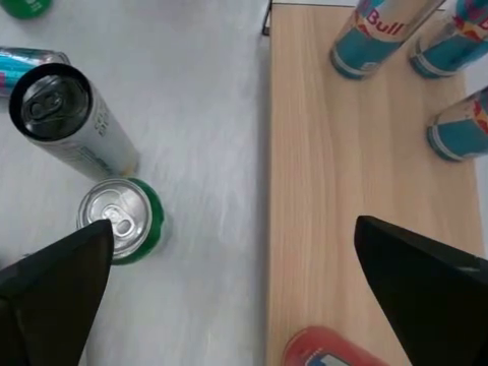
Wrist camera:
Q: Hey, can you tell me whether the gripper is to the left of the blue-and-silver cans near (479, 116)? (yes/no)
A: yes
Q: Given that the blue-and-silver cans near (479, 116) won't move, must the wooden board near (324, 203) go left or right to reach it?
A: right
Q: Direction in the image for moving the blue-and-silver cans near (479, 116) to the wooden board near (324, 203)? Answer up or down.
A: down
